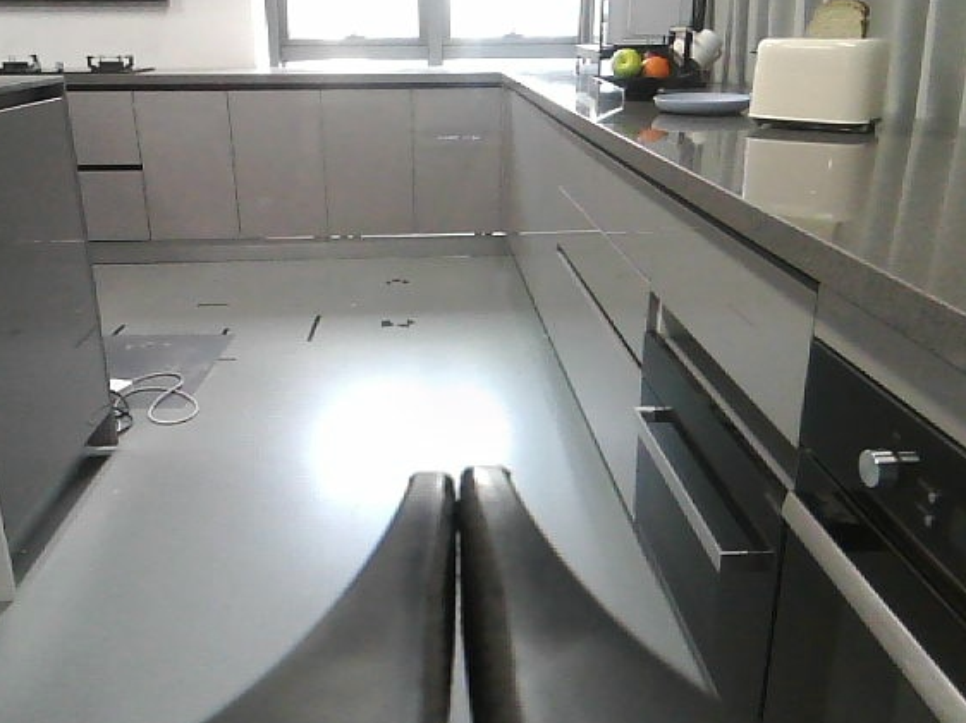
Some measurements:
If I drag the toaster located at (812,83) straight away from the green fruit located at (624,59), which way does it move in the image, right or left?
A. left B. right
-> B
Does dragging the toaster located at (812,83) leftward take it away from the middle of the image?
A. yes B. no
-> B
